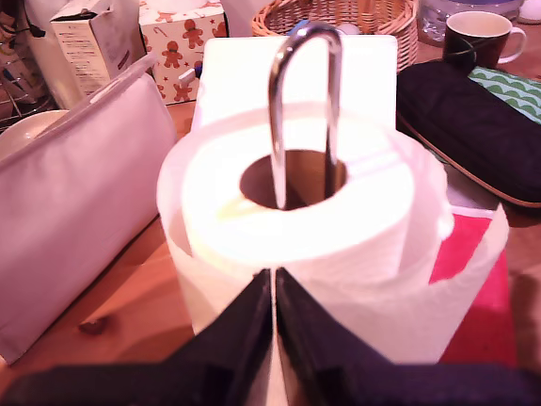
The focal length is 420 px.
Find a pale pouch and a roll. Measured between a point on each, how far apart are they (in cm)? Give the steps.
Pale pouch: pixel (55, 203), depth ≈ 35.5 cm
Roll: pixel (346, 232), depth ≈ 15.0 cm
Offset across the image ≈ 19.9 cm
Depth offset = 35.5 - 15.0 = 20.5 cm
Distance = √(offset across the image² + depth offset²) = √(19.9² + 20.5²) = 28.6 cm
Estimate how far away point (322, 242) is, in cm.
14.7
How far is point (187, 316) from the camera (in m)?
0.37
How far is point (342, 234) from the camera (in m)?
0.15
